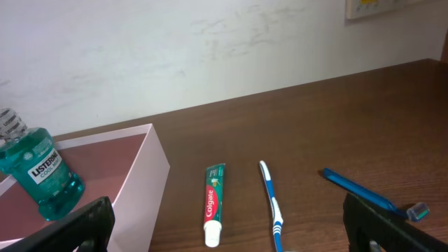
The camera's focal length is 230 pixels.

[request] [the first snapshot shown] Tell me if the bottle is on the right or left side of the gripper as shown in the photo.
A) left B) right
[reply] A) left
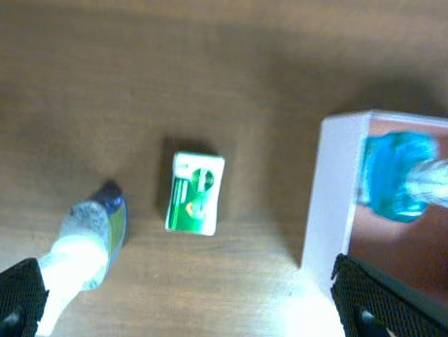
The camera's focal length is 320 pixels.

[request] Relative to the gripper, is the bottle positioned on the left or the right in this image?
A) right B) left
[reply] A) right
